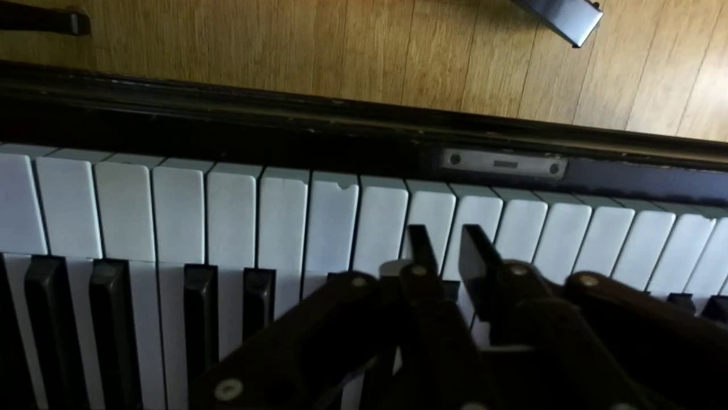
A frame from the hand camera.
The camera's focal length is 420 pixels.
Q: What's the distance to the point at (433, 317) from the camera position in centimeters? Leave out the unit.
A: 9.7
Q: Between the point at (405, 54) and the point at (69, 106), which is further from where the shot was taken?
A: point at (405, 54)
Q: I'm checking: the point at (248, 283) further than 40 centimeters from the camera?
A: no
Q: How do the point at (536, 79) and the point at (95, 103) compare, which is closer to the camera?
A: point at (95, 103)
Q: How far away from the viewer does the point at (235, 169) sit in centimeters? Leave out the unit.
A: 19.3
